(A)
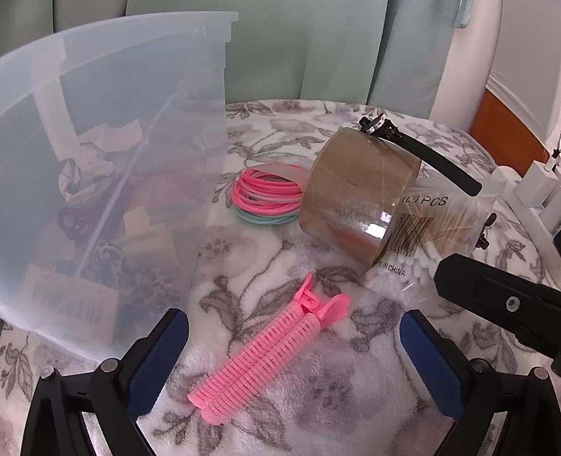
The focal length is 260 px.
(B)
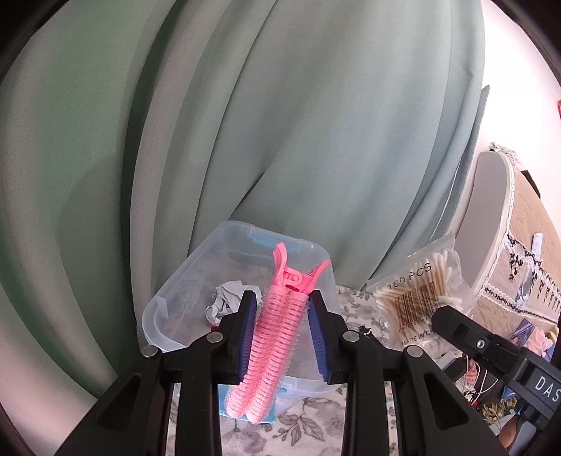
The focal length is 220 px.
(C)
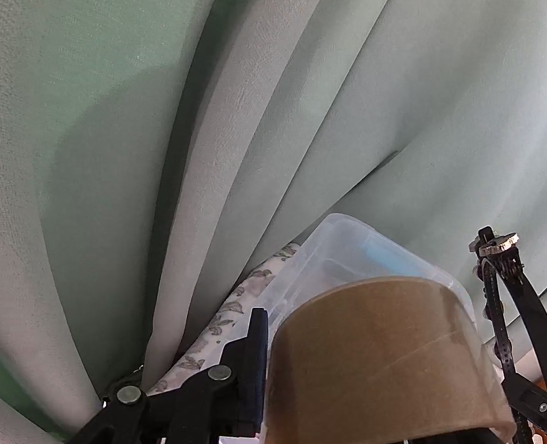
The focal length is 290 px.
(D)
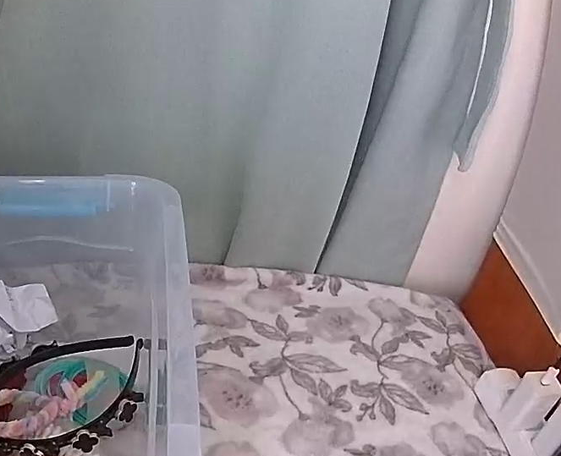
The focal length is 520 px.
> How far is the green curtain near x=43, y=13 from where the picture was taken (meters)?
0.368 m
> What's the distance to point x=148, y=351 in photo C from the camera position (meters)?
0.340 m
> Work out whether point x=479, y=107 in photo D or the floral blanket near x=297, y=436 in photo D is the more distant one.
point x=479, y=107 in photo D
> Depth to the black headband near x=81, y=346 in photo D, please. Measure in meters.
0.385 m
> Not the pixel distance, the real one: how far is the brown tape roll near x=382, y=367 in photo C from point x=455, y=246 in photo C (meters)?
0.401 m
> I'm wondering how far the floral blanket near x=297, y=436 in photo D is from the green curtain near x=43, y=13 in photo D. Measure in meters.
0.403 m
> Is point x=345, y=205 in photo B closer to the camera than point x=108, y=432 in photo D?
no
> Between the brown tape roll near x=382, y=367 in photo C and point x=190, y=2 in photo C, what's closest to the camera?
the brown tape roll near x=382, y=367 in photo C
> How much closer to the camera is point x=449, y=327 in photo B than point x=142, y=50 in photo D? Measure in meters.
0.330 m
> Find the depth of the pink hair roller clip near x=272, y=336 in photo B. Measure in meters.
0.102 m
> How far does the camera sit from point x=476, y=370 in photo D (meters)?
0.543 m
